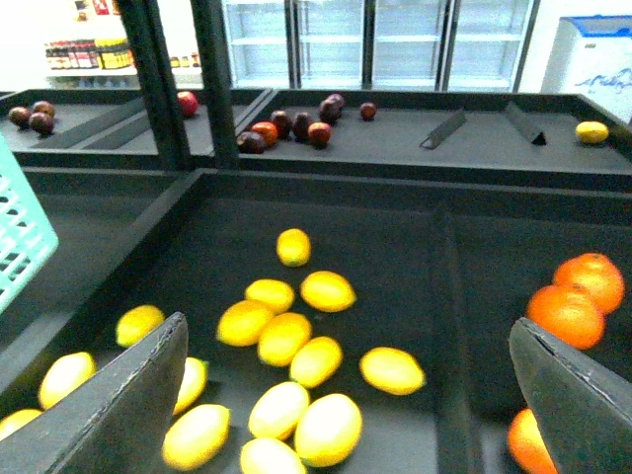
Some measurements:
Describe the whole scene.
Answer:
The view looks over a dark produce display with yellow lemons scattered in the middle and a few orange fruits on the right. Behind it is another dark display with some dark red and reddish fruits and a yellow one, and further back are glass-fronted shelves and some colourful packaged goods. Two dark gripper fingers reach in from the lower left and lower right.
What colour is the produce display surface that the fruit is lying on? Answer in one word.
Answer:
Black
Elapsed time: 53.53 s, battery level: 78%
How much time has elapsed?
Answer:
The elapsed time is 53.53 s.
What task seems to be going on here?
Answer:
A gripper appears to be reaching into a store's produce display to pick up fruit.
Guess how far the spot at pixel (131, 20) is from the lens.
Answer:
775 millimetres
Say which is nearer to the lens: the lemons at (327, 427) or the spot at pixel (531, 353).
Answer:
the spot at pixel (531, 353)
